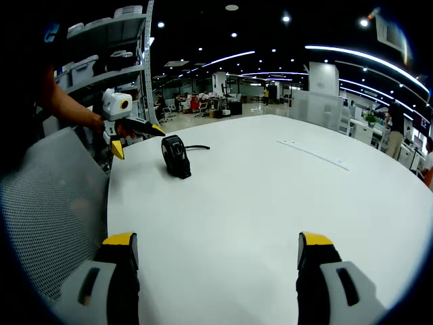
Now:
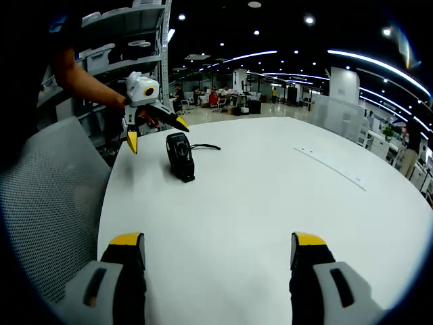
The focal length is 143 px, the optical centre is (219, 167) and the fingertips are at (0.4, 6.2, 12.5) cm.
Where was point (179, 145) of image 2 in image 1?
[175, 146]
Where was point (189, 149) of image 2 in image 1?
[184, 149]
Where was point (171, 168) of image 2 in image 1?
[167, 169]
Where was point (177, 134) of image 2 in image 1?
[171, 136]
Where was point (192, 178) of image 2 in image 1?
[189, 174]
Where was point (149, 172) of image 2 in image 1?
[146, 175]
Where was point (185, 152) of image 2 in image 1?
[181, 152]
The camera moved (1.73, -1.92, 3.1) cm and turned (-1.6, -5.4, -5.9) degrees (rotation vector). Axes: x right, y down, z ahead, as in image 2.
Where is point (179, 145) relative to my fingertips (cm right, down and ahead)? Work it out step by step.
In image 1: (175, 146)
Lens distortion: too large to triangulate
Estimated depth ≈ 28.4 cm
Right of the camera ≈ -8.2 cm
Down from the camera ≈ -4.4 cm
Offset = (right, down, depth) - fingertips = (-8.2, -4.4, 28.4) - (0.4, 6.2, 12.5) = (-8.6, -10.6, 15.9) cm
Is that point where the fingertips would close? no
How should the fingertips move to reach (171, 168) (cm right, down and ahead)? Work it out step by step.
In image 1: (167, 169)
Lens distortion: too large to triangulate
Estimated depth ≈ 33.3 cm
Right of the camera ≈ -11.6 cm
Down from the camera ≈ 0.4 cm
Offset = (right, down, depth) - fingertips = (-11.6, 0.4, 33.3) - (0.4, 6.2, 12.5) = (-12.0, -5.8, 20.8) cm
Is that point where the fingertips would close? no
